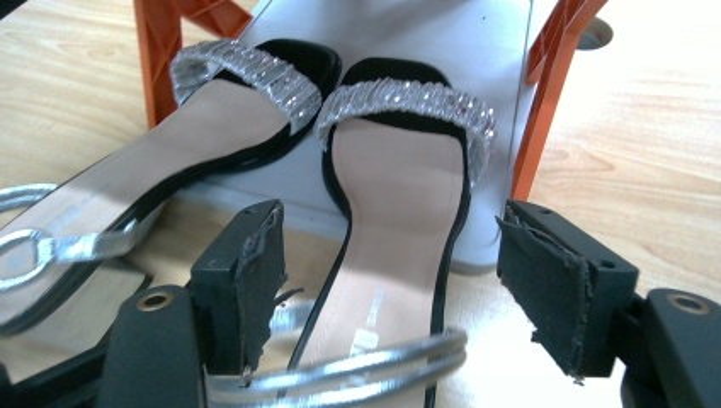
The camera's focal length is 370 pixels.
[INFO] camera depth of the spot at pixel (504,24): 285 mm
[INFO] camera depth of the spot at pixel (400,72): 233 mm
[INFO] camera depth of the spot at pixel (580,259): 69 mm
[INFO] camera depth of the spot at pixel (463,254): 190 mm
